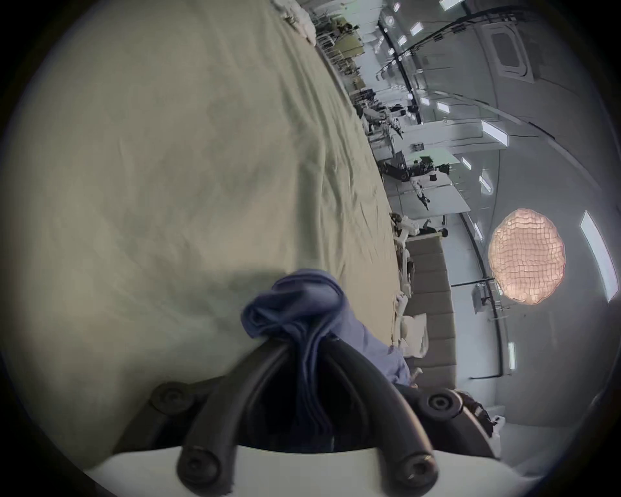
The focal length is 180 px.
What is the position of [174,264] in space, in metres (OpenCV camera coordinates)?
(-0.063, 0.007, 0.070)

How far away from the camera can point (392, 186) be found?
372.5 cm

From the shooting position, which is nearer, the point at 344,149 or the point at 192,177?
the point at 192,177

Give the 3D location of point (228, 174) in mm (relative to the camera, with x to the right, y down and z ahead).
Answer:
(-52, -47, 102)

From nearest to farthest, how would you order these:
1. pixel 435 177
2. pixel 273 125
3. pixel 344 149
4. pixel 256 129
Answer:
pixel 256 129
pixel 273 125
pixel 344 149
pixel 435 177

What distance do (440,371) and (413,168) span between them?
2.71 meters

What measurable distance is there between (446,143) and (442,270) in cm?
583.7

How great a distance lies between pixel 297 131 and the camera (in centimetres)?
18.5

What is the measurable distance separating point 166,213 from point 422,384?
1222mm

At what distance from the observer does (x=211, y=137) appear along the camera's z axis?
8.9cm

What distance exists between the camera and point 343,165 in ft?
1.06

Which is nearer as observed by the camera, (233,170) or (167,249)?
(167,249)

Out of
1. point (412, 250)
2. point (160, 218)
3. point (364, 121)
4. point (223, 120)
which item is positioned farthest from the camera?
point (364, 121)

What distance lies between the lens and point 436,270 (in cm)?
109.1

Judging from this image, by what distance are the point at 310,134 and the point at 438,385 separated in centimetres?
123.3

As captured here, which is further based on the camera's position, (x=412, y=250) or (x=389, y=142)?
(x=389, y=142)

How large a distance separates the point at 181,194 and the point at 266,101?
13.7cm

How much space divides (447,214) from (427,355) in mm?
2531

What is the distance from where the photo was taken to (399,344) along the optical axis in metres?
0.76

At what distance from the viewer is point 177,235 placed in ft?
0.24

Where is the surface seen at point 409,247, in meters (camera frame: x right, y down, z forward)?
(0.782, -0.012, 1.321)

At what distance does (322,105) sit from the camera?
0.28m

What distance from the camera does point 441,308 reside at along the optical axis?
925 mm
